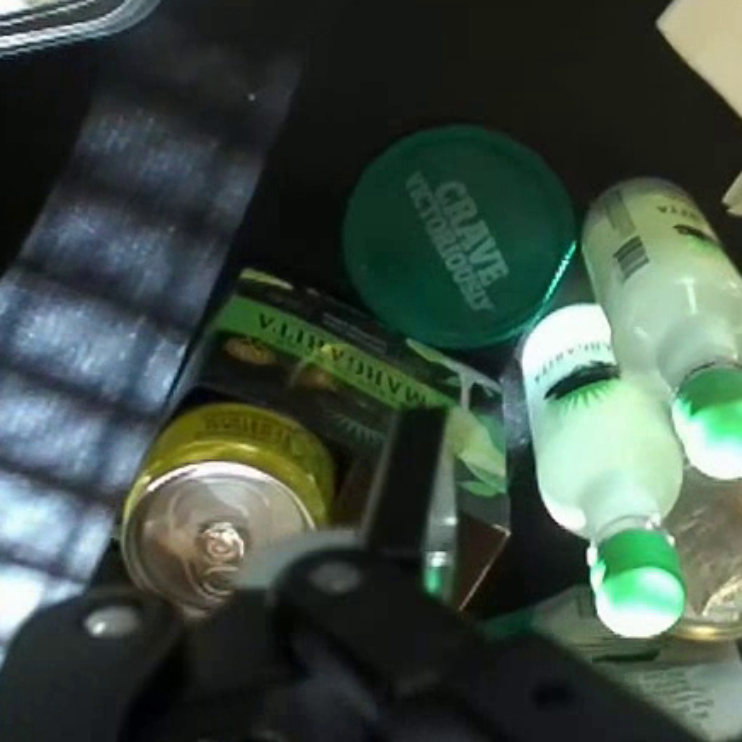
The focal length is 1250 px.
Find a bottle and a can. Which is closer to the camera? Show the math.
Bottle: at (676, 295), depth ≈ 37.9 cm
Can: at (230, 494), depth ≈ 34.2 cm
Comparison: 34.2 < 37.9
Closer: can
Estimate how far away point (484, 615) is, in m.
0.536
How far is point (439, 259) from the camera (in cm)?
46.9
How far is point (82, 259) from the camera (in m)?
0.460
